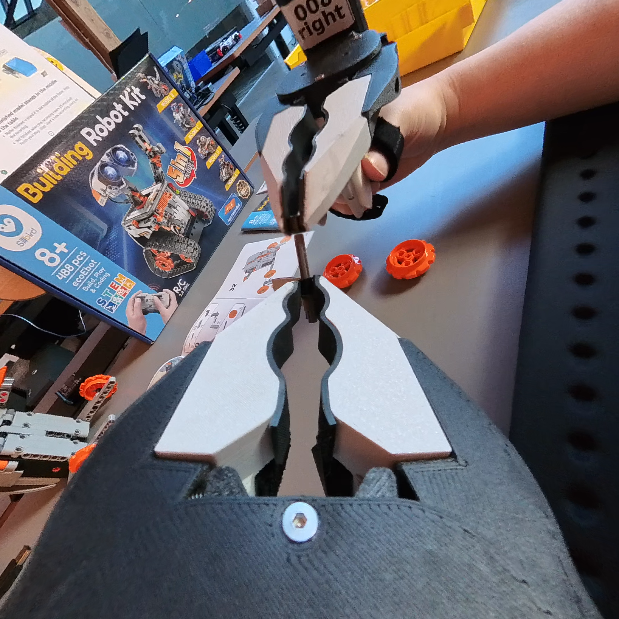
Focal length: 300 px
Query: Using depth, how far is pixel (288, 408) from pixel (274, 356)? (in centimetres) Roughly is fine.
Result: roughly 16 centimetres
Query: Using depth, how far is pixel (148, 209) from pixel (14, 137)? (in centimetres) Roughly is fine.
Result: roughly 20 centimetres
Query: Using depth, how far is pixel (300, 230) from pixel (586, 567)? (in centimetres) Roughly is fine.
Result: roughly 17 centimetres
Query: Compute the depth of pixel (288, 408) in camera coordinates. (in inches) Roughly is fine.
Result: About 10 inches.
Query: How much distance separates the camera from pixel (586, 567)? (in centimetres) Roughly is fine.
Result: Roughly 11 centimetres.
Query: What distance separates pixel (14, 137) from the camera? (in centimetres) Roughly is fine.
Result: Roughly 41 centimetres from the viewpoint.
